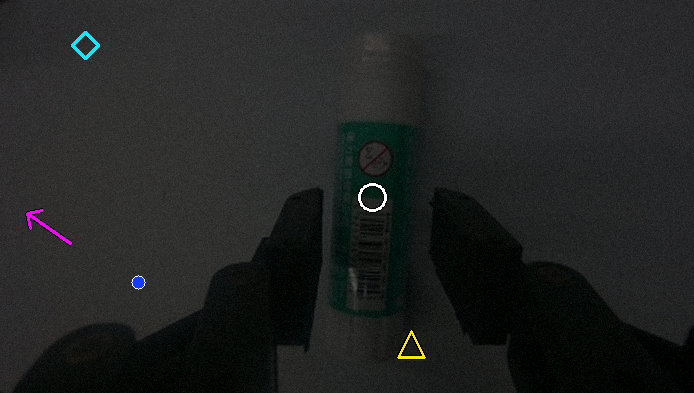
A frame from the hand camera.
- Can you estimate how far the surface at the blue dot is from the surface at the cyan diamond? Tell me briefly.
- approx 115 mm
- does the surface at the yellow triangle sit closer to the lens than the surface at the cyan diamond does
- yes
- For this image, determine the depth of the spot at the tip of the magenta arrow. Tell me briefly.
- It's about 184 mm away.
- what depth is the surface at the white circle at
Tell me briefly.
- 104 mm from the camera.
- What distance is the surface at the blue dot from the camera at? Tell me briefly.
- Roughly 162 mm from the viewpoint.
